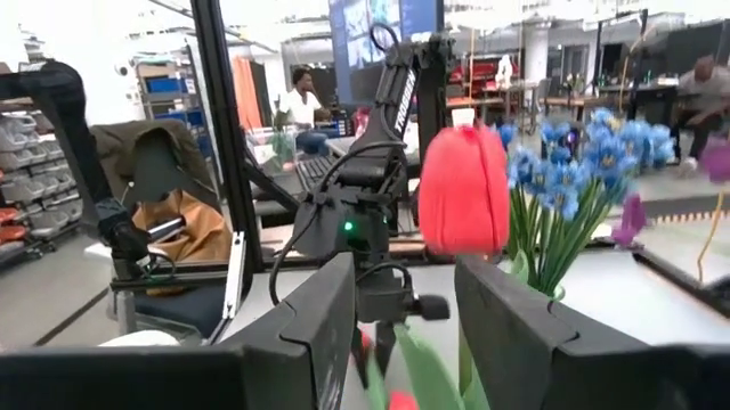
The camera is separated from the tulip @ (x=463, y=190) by 11.9 cm.
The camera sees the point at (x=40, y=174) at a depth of 310.3 cm.
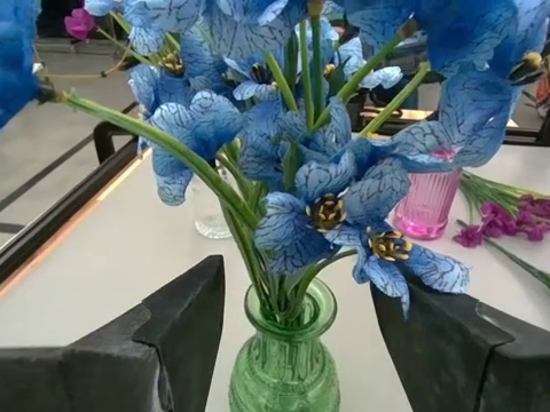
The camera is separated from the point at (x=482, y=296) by 39.5 cm.
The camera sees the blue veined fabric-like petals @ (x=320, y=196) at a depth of 9.5 cm.
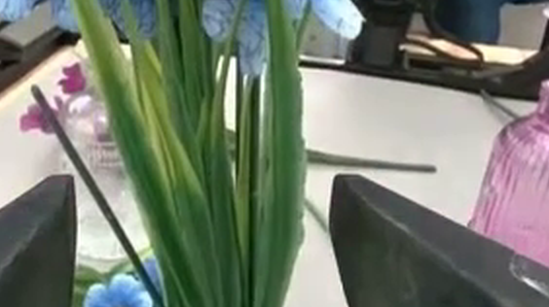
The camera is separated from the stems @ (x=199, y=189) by 12.5 cm.
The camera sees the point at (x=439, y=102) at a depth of 66.8 cm.
